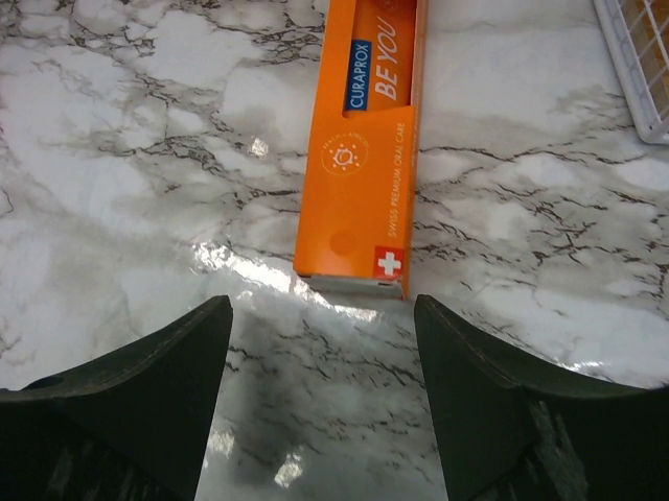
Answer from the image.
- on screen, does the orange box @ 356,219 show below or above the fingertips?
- above
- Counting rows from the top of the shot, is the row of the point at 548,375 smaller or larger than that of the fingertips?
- larger
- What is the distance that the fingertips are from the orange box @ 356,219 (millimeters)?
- about 38 mm
